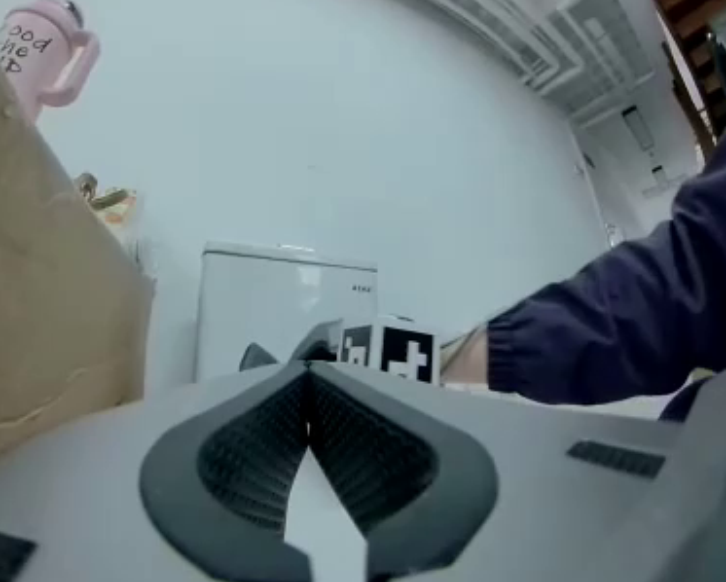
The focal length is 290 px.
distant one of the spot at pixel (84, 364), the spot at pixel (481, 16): The spot at pixel (481, 16)
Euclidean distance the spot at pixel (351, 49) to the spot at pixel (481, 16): 1.468 meters
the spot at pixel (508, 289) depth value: 1.296 meters
